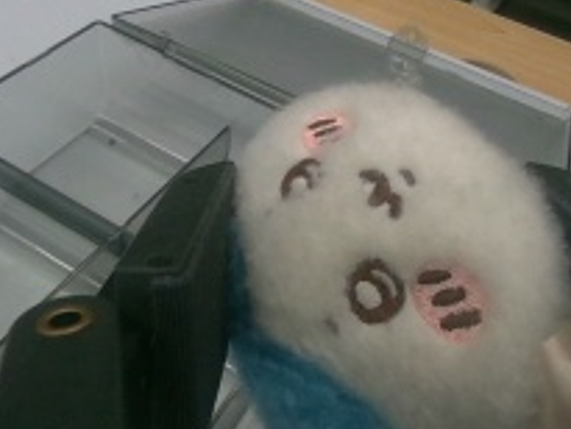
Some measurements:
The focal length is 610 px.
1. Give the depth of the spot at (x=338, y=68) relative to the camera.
About 30 cm
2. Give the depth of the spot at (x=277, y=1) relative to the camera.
About 33 cm
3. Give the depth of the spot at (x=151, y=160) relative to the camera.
About 24 cm
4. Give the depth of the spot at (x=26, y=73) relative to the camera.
About 20 cm
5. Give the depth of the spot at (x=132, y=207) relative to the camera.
About 23 cm
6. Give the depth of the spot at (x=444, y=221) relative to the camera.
About 7 cm
